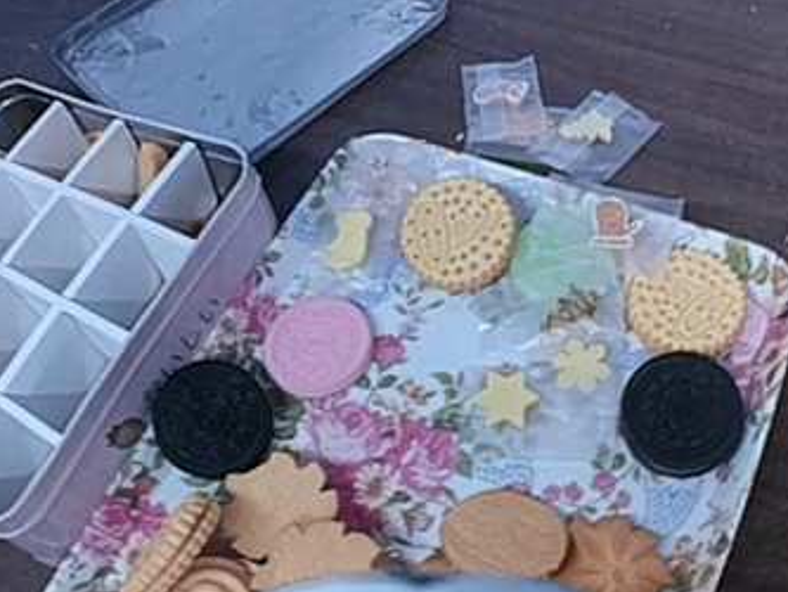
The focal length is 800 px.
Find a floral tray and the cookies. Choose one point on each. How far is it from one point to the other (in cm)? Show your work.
Floral tray: pixel (782, 311), depth ≈ 28.9 cm
Cookies: pixel (502, 531), depth ≈ 25.7 cm
Gap in the image plane ≈ 13.3 cm
Depth gap = 28.9 − 25.7 = 3.2 cm
Straight-line distance = √(gap in the image plane² + depth gap²) = √(13.3² + 3.2²) = 13.7 cm
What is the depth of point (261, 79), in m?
0.424
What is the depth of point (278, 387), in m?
0.313
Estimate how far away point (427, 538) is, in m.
0.270
